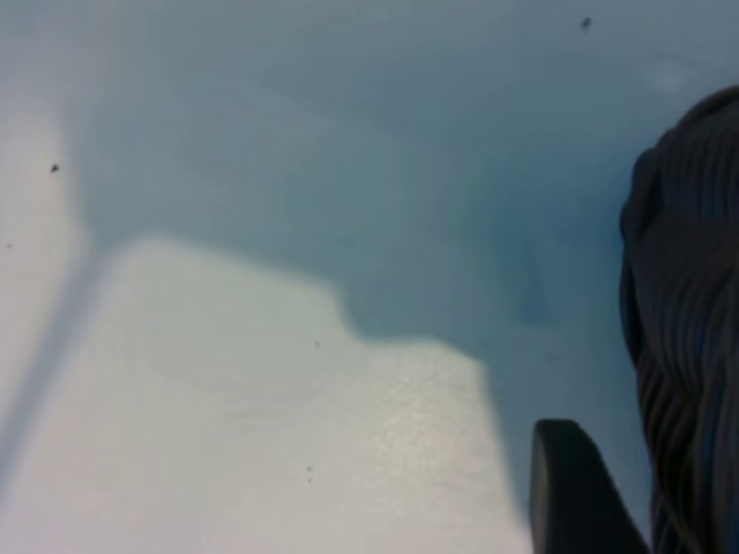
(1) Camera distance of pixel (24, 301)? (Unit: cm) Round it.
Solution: 12 centimeters
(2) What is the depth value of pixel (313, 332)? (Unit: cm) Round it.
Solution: 12 centimeters
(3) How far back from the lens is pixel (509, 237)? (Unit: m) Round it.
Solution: 0.12 meters
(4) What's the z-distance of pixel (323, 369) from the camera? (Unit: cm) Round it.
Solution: 12 centimeters
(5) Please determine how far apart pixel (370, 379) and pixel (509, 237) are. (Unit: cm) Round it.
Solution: 4 centimeters
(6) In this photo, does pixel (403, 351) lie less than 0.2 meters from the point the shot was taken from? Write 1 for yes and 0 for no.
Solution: 1
